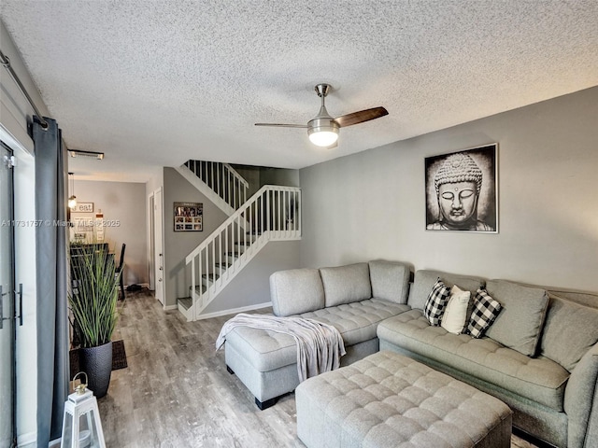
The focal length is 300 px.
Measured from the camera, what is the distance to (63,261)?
2.28 metres

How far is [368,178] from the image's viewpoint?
4.38 metres

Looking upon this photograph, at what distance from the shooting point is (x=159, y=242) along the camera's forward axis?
5.78 m

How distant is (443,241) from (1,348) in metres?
3.89

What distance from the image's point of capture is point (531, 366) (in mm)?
2068

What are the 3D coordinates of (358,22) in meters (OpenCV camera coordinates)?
(0.30, -1.03, 1.53)

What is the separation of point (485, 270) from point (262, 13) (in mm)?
3060

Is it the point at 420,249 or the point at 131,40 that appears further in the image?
the point at 420,249

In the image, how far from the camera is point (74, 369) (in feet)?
9.92

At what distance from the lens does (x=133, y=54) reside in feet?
5.87

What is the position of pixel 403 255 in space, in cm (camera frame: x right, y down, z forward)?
(137, 41, 393)

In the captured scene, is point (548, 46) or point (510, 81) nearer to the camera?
point (548, 46)

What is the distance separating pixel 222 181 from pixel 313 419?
201 inches

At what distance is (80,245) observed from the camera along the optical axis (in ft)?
8.65

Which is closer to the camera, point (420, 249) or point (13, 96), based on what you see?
point (13, 96)

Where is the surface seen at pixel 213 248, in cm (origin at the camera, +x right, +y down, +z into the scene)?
(-144, 42, 502)

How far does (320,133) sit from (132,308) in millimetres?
4960

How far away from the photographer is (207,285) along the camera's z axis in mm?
4867

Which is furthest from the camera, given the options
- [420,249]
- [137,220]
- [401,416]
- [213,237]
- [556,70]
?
[137,220]

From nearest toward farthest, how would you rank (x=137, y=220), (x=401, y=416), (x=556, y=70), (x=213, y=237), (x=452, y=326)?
(x=401, y=416) → (x=556, y=70) → (x=452, y=326) → (x=213, y=237) → (x=137, y=220)

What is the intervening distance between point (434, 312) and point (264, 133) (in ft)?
8.48

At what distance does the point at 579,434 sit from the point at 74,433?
2.95m

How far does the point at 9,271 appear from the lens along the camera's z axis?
1.93 metres
